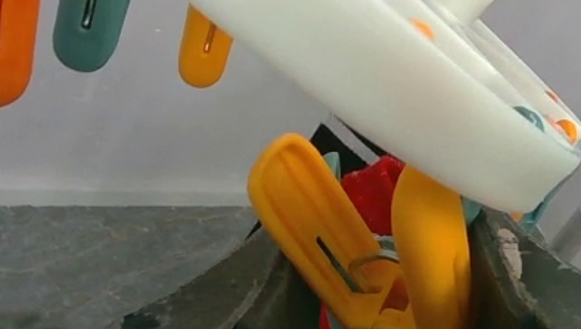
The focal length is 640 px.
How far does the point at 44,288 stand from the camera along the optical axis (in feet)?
1.983

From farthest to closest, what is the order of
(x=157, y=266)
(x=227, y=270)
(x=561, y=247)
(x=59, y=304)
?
(x=157, y=266) → (x=59, y=304) → (x=561, y=247) → (x=227, y=270)

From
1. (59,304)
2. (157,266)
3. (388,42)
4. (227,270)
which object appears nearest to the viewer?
(388,42)

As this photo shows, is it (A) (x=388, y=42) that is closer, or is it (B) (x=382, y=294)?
(A) (x=388, y=42)

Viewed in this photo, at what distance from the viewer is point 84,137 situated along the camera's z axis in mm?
654

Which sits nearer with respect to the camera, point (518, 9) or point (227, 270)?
point (227, 270)

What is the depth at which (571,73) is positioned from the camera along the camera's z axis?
757mm

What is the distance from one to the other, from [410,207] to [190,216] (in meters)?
0.616

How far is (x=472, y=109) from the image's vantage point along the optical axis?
83mm

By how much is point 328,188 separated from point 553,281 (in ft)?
0.134

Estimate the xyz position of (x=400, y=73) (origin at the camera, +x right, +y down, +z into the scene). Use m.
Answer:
(0.014, -0.011, 0.078)

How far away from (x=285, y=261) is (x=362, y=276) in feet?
0.062

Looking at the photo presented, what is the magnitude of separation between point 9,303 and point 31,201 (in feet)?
0.362

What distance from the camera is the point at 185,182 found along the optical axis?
2.387ft

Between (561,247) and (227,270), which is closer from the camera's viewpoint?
(227,270)

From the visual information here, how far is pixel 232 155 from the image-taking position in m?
0.721

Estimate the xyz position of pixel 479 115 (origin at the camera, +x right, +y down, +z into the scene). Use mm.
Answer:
(26, -7, 84)

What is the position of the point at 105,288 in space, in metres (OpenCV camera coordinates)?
(-0.162, 0.110, 0.620)

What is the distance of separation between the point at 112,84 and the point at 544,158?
56.6 cm

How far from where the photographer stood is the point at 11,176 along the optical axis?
66.2cm

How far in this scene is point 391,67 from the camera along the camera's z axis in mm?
78

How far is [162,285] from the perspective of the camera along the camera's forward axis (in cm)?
63.8

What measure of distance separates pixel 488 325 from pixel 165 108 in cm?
57.8
